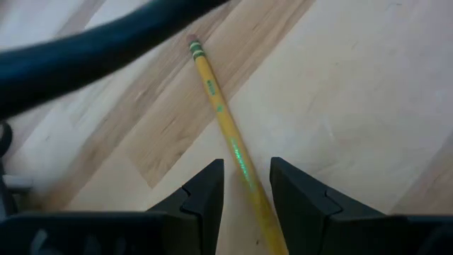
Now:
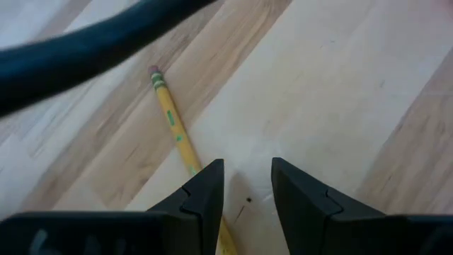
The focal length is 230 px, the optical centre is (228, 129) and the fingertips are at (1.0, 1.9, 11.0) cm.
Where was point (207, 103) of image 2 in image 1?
[249, 74]
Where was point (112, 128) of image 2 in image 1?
[151, 98]
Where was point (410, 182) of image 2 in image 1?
out of view
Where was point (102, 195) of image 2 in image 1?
[140, 165]
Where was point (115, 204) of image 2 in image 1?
[151, 175]
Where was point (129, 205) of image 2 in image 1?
[164, 177]
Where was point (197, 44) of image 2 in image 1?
[238, 14]
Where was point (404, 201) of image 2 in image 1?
out of view
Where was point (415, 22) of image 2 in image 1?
out of view
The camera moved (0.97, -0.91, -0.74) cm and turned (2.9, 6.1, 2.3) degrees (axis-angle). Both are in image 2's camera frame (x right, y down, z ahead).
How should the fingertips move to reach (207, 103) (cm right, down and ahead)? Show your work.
Same point in image 1: (249, 74)
Lens distortion: small
Without the rotation = (249, 74) rotated by (-2.9, -6.1, -2.3) degrees = (222, 86)
Parallax in y = 86 - 103 = -17 px
Pixels from centre = 86 - 129 = -43 px
Depth = (focal length * move down - pixels from centre * move ahead) / parallax = (230 * (-0.91) - (-43) * (-0.74)) / (-17) = (-209.3 - 31.82) / (-17) = -241.12 / (-17) = 14.2 cm
Right of the camera = (x - centre x) * depth / focal length = (207 - 228) * 14.2 / 230 = -1.3 cm
Down from the camera = (y - centre y) * depth / focal length = (103 - 129) * 14.2 / 230 = -1.6 cm
Offset = (right, down, depth) - fingertips = (-1.3, -1.6, 14.2) - (1.0, 1.9, 11.0) = (-2.3, -3.5, 3.2) cm
Between the fingers? no
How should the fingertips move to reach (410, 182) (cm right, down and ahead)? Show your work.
Same point in image 1: out of view, so can't triangulate
Estimated depth ≈ 10.0 cm
Right of the camera ≈ 8.1 cm
Down from the camera ≈ 2.3 cm
Offset = (right, down, depth) - fingertips = (8.1, 2.3, 10.0) - (1.0, 1.9, 11.0) = (7.1, 0.4, -1.0) cm
Between the fingers? no
